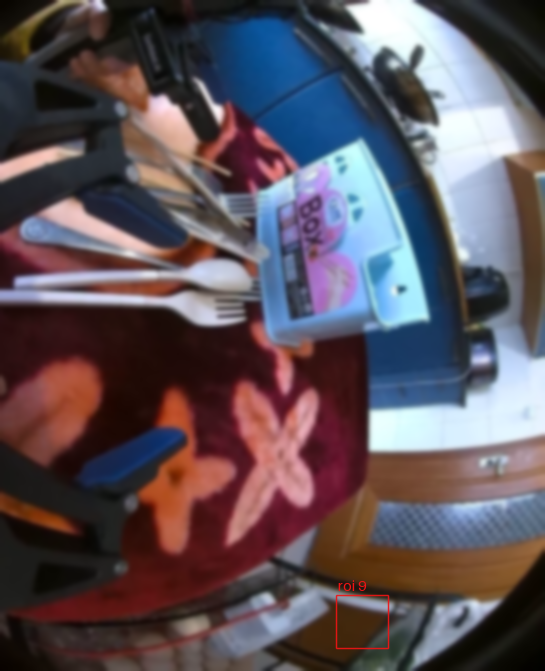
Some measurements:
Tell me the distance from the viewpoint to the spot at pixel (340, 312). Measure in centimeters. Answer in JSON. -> {"value_cm": 19.6}
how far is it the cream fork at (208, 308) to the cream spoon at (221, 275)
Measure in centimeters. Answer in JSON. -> {"value_cm": 2.5}
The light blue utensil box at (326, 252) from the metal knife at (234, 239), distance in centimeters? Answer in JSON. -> {"value_cm": 7.9}
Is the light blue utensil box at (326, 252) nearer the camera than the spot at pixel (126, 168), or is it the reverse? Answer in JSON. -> {"value": "spot at pixel (126, 168)"}
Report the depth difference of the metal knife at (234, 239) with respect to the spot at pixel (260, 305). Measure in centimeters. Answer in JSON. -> {"value_cm": -3.5}
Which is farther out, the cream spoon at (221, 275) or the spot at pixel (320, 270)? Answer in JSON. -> {"value": "spot at pixel (320, 270)"}
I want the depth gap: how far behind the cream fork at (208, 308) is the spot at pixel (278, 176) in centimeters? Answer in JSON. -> {"value_cm": 14.4}
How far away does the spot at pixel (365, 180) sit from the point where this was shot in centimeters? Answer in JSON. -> {"value_cm": 17.9}
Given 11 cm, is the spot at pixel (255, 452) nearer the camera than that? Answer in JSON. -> {"value": false}
